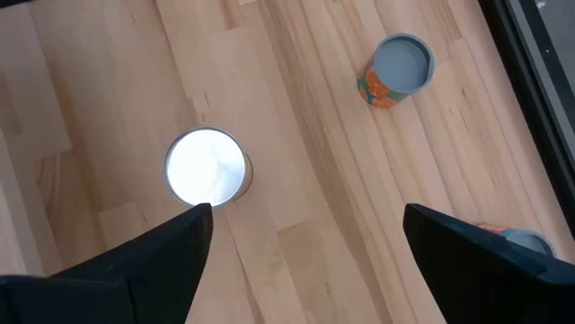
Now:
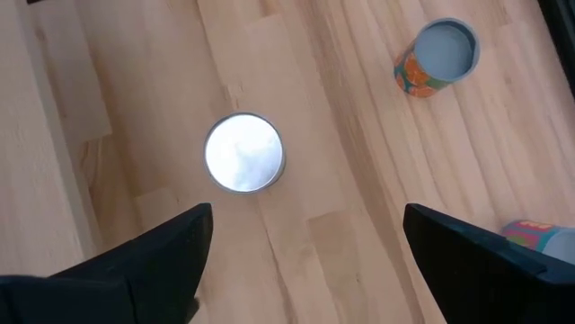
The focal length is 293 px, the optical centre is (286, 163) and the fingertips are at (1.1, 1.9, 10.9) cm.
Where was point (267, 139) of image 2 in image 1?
[230, 153]
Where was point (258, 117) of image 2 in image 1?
[219, 131]
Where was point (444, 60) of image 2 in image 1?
[402, 73]
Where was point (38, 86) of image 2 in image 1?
out of view
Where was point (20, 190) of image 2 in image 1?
out of view
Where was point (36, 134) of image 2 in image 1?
out of view
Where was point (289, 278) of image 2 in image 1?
[259, 291]
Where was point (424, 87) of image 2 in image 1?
[385, 99]
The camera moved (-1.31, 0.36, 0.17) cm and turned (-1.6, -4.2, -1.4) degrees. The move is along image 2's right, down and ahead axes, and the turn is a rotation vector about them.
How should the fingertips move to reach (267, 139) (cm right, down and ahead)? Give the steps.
Match in image 1: (230, 153)
Lens distortion: small
Without the rotation = (230, 153) rotated by (1.6, 4.2, 1.4) degrees = (252, 144)
Disparity in x = 252 - 267 = -15 px
Pixels from centre = 252 - 286 = -34 px
Depth = (focal length * move right - pixels from centre * move ahead) / disparity = (293 * (-1.31) - (-34) * 0.17) / (-15) = (-383.83 - (-5.78)) / (-15) = -378.05 / (-15) = 25.2 cm
Right of the camera = (x - centre x) * depth / focal length = (267 - 286) * 25.2 / 293 = -1.6 cm
Down from the camera = (y - centre y) * depth / focal length = (139 - 163) * 25.2 / 293 = -2.1 cm
From the fingertips = (right, down, depth) - fingertips = (-1.6, -2.1, 25.2) - (1.1, 1.9, 10.9) = (-2.7, -4.0, 14.3) cm
Would the fingertips close on that exact spot? no
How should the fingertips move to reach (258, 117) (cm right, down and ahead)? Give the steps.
Match in image 1: (219, 131)
Lens distortion: small
Without the rotation = (219, 131) rotated by (1.6, 4.2, 1.4) degrees = (242, 122)
Disparity in x = 242 - 258 = -16 px
Pixels from centre = 242 - 286 = -44 px
Depth = (focal length * move right - pixels from centre * move ahead) / disparity = (293 * (-1.31) - (-44) * 0.17) / (-16) = (-383.83 - (-7.48)) / (-16) = -376.35 / (-16) = 23.5 cm
Right of the camera = (x - centre x) * depth / focal length = (258 - 286) * 23.5 / 293 = -2.2 cm
Down from the camera = (y - centre y) * depth / focal length = (117 - 163) * 23.5 / 293 = -3.7 cm
From the fingertips = (right, down, depth) - fingertips = (-2.2, -3.7, 23.5) - (1.1, 1.9, 10.9) = (-3.3, -5.6, 12.6) cm
Would the fingertips close on that exact spot? no
